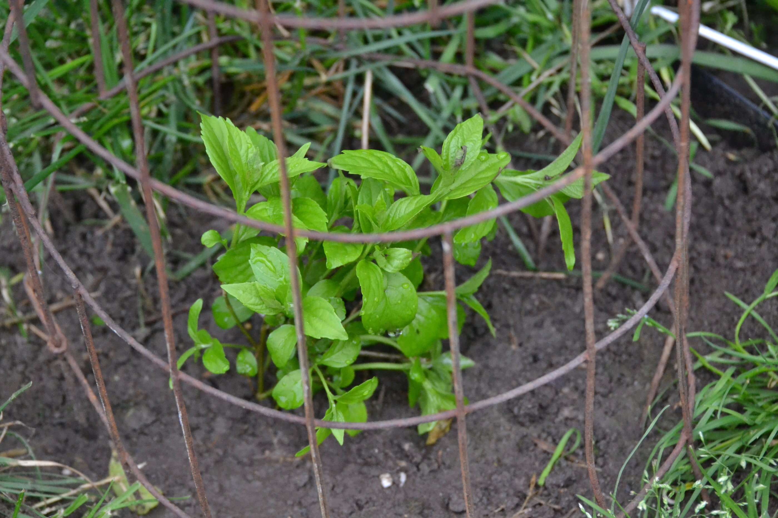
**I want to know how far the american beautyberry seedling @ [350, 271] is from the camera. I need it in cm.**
81.9cm

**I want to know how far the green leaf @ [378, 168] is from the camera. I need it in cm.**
76.9cm

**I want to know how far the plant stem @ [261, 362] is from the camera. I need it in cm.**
90.0cm

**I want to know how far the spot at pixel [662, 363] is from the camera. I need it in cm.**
90.8cm

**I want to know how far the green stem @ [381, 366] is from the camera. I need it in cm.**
88.1cm

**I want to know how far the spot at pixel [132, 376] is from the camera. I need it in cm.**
95.1cm

